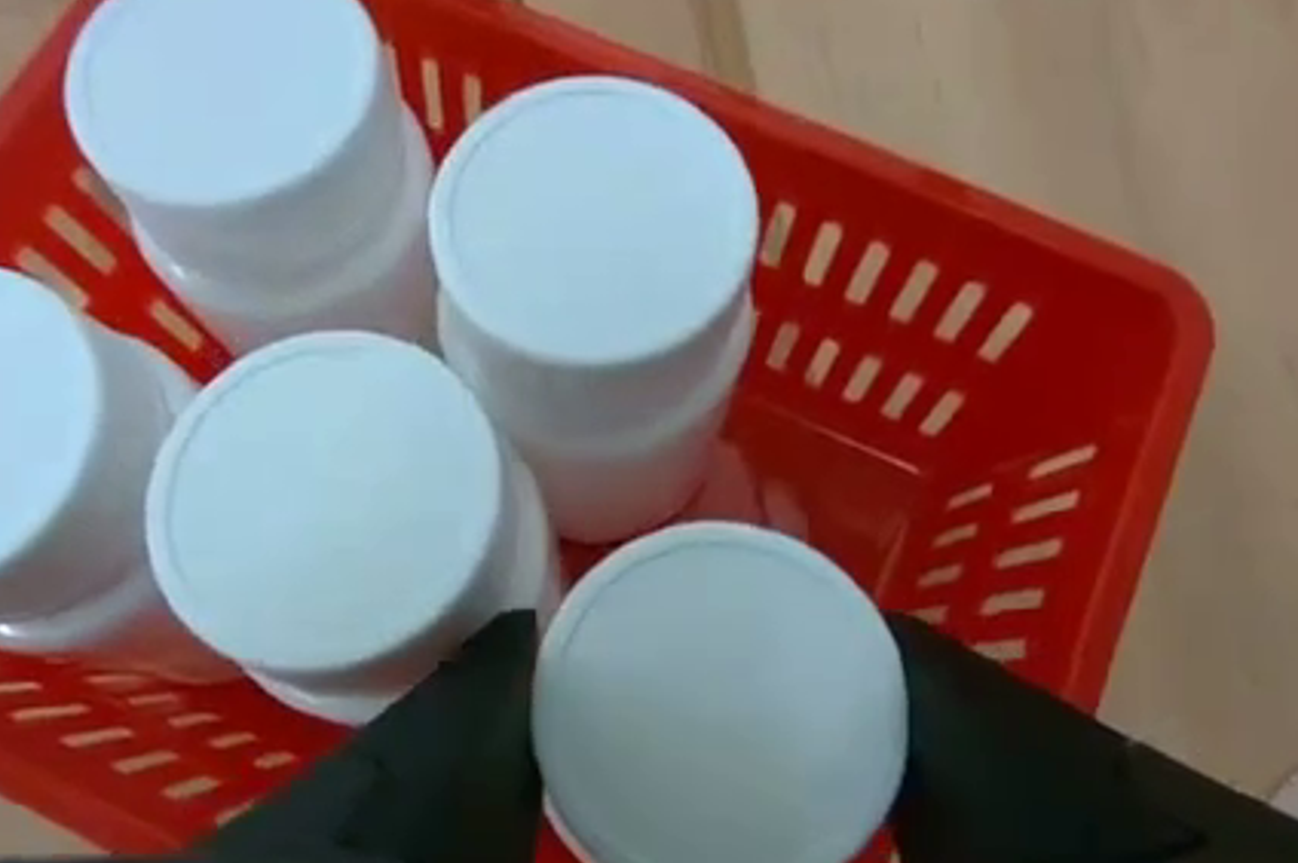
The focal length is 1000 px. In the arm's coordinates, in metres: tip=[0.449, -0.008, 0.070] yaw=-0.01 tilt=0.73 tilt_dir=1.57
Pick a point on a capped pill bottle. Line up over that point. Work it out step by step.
Capped pill bottle: at (720, 711)
Spot straight below the gripper: (709, 656)
Gap right in the image ~ -0.001 m
Gap up in the image ~ -0.009 m
Image right, in the arm's axes = (cos(yaw), sin(yaw)) = (cos(-0.01), sin(-0.01)) = (1.000, -0.010)
Image up, in the arm's axes = (-sin(yaw), cos(yaw)) = (0.010, 1.000)
Move = gap right * image right + gap up * image up = -0.001 * (1.000, -0.010) + (-0.009) * (0.010, 1.000) = (-0.001, -0.009) m
Target = tip + move = (0.449, -0.008) + (-0.001, -0.009) = (0.448, -0.017) m
Length of the move = sqrt((-0.001)**2 + (-0.009)**2) = 0.009 m
Lined up before moving (within 0.02 m)? 0.009 < 0.02, so yes
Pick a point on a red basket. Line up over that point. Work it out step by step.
Red basket: at (1094, 384)
Spot straight below the gripper: (709, 656)
Gap right in the image ~ 0.052 m
Gap up in the image ~ 0.038 m
Image right, in the arm's axes = (cos(yaw), sin(yaw)) = (cos(-0.01), sin(-0.01)) = (1.000, -0.010)
Image up, in the arm's axes = (-sin(yaw), cos(yaw)) = (0.010, 1.000)
Move = gap right * image right + gap up * image up = 0.052 * (1.000, -0.010) + 0.038 * (0.010, 1.000) = (0.052, 0.037) m
Target = tip + move = (0.449, -0.008) + (0.052, 0.037) = (0.501, 0.029) m
Length of the move = sqrt(0.052**2 + 0.037**2) = 0.064 m
Lined up before moving (within 0.02 m)? 0.064 >= 0.02, so no
